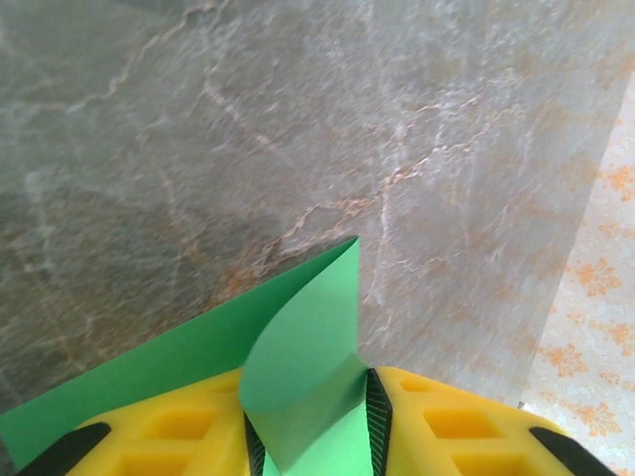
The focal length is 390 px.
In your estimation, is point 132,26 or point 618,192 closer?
point 132,26

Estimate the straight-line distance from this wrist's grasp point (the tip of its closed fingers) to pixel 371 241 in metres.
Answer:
0.05

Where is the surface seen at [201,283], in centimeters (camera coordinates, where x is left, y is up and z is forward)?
(2.4, -0.9, 8.4)

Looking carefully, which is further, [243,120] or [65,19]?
[243,120]

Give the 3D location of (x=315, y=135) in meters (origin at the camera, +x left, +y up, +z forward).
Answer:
(-0.001, 0.025, 0.095)

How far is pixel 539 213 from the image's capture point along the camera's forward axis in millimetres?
306

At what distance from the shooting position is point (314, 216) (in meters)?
0.10

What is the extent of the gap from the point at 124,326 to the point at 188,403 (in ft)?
0.06

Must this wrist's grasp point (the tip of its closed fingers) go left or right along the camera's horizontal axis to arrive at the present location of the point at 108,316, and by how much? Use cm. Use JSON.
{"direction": "left", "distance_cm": 3.8}

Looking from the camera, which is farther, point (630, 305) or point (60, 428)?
point (630, 305)

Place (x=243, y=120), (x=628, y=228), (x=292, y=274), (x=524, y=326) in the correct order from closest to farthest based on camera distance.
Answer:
(x=243, y=120) < (x=292, y=274) < (x=524, y=326) < (x=628, y=228)

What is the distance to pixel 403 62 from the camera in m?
0.11

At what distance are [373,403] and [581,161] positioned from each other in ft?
1.33

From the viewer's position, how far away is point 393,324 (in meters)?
0.16

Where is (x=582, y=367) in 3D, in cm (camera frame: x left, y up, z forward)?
(-40.7, -19.4, 58.2)

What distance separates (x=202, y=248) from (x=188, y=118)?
2.6cm

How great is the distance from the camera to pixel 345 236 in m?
0.12

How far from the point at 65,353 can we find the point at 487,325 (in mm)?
285

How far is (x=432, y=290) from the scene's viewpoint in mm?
183

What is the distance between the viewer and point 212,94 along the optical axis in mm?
73

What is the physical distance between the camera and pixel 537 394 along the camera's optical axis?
2.060ft

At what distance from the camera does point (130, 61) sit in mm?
61

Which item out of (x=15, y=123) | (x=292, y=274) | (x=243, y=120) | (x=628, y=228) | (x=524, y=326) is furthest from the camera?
(x=628, y=228)

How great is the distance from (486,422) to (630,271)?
622mm

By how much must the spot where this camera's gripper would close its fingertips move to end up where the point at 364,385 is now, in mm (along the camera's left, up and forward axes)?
(-12, -3, 7)

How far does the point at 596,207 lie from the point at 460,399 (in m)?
0.61

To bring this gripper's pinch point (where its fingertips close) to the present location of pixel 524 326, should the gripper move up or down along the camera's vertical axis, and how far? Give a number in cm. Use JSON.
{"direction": "down", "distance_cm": 5.9}
